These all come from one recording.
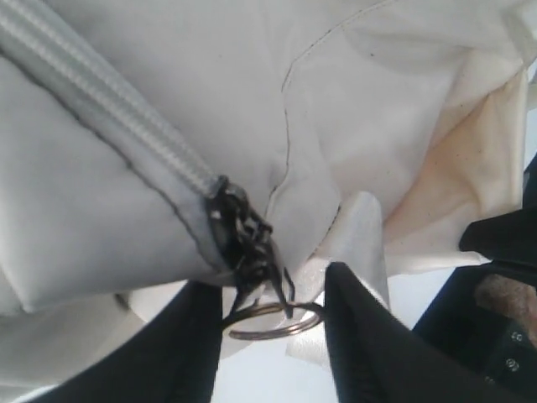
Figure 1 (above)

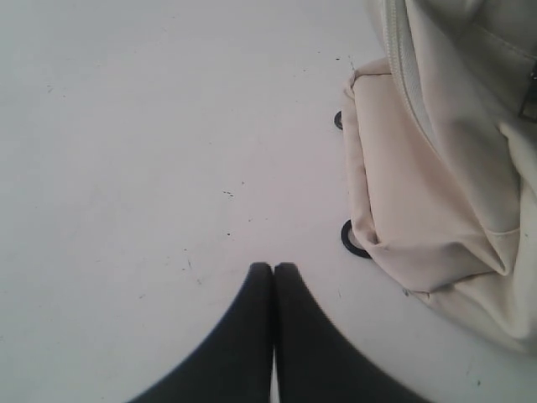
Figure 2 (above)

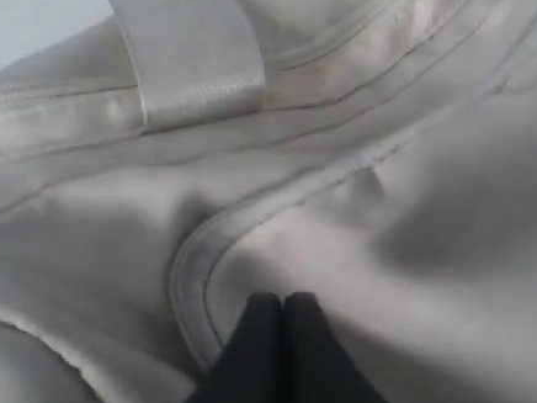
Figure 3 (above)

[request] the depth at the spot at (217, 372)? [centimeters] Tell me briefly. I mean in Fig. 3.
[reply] Somewhere near 8.7 centimeters.
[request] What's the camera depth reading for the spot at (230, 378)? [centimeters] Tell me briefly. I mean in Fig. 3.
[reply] Estimated at 8.5 centimeters.
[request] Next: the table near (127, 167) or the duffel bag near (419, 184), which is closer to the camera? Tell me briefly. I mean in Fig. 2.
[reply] The duffel bag is nearer.
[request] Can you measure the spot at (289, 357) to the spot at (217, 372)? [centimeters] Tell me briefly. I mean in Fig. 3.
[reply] ~1.2 centimeters
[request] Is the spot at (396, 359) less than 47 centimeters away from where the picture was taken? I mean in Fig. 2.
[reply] Yes.
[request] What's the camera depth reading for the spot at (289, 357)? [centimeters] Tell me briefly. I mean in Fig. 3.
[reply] Close to 9.4 centimeters.
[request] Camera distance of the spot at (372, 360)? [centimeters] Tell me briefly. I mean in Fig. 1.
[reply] It's roughly 7.0 centimeters from the lens.
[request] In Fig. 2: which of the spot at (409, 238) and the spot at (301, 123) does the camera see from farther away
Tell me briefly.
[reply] I'd go with the spot at (301, 123).
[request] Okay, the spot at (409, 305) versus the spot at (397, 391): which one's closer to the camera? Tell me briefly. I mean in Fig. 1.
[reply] The nearer one is the spot at (397, 391).
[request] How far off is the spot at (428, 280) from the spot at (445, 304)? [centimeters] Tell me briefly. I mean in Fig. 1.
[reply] Best guess: 2.9 centimeters.
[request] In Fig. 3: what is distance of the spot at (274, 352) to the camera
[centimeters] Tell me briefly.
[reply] About 9.3 centimeters.
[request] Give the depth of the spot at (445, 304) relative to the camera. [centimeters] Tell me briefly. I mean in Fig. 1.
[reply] Estimated at 36.7 centimeters.
